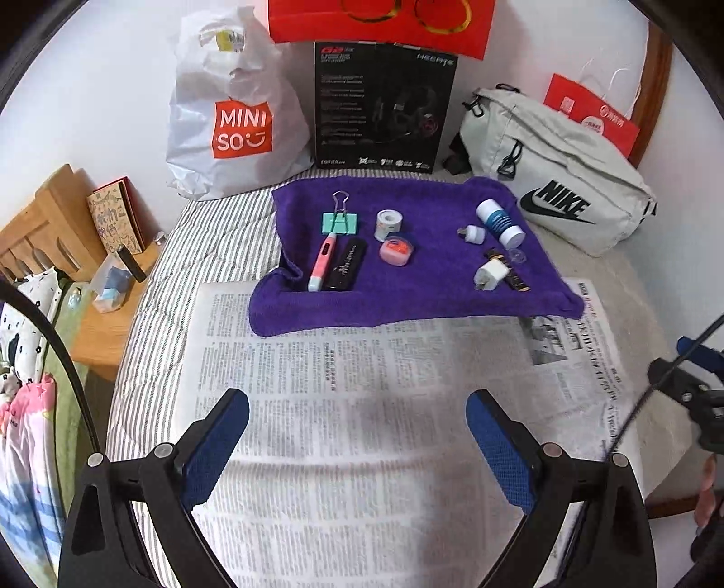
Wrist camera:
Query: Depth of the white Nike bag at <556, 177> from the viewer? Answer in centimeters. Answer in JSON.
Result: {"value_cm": 31.3}
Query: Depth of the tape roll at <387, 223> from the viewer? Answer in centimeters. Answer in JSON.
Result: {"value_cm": 31.0}
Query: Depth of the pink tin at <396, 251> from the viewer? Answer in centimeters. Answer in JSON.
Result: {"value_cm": 30.2}
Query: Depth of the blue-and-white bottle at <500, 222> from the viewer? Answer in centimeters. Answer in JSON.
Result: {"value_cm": 33.2}
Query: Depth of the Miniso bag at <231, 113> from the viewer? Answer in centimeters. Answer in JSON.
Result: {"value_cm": 26.5}
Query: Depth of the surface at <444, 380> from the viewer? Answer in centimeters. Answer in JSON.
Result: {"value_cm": 24.8}
